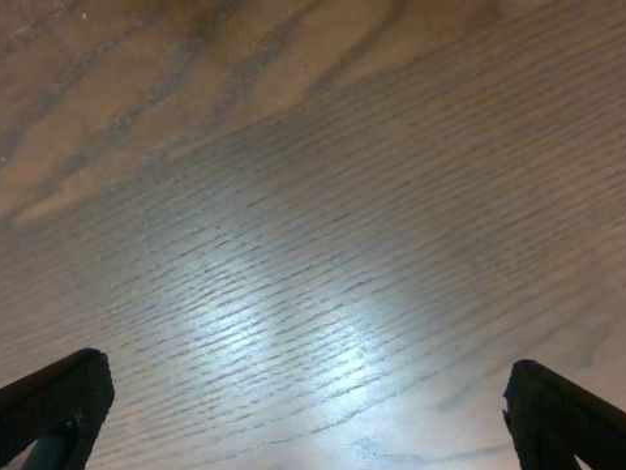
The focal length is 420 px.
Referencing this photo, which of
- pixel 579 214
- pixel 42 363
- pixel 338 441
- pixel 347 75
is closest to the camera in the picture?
pixel 347 75

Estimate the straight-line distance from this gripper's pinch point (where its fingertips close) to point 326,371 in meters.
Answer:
0.13

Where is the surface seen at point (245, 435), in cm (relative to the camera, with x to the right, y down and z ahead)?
(-3.8, 11.2, 23.5)

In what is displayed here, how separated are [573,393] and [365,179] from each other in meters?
0.12

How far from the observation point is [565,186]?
18.8cm

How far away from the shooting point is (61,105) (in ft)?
0.55

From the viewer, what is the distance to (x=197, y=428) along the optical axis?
9.17 inches

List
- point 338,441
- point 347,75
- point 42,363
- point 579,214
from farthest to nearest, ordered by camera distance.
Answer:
point 338,441
point 42,363
point 579,214
point 347,75

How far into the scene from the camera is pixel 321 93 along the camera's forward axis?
17.0 cm

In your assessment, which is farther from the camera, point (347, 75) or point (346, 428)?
point (346, 428)

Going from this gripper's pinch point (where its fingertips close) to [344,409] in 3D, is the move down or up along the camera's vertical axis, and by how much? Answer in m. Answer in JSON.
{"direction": "down", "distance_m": 0.060}

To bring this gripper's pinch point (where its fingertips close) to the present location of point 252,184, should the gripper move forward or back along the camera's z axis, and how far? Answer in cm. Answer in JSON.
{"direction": "forward", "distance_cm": 8.8}

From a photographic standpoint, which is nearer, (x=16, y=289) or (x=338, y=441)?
(x=16, y=289)

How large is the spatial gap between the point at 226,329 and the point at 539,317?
156 mm

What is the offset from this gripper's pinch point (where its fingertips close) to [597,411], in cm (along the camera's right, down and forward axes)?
(4.9, -0.5, -2.4)

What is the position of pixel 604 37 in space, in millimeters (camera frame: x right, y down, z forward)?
(114, -77, 166)

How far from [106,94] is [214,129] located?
45mm

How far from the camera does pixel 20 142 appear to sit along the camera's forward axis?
0.17 m

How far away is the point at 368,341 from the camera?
21.5 centimetres

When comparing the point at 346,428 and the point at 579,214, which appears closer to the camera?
the point at 579,214

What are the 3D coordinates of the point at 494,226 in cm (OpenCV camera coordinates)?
(8.3, -0.4, 19.4)

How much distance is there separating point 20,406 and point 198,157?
124 millimetres

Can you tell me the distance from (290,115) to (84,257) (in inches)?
4.54

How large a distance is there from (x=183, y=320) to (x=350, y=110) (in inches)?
4.99

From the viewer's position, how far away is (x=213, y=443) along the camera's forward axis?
0.779ft

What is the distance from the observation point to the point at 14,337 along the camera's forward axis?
208mm

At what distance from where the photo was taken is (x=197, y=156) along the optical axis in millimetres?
178
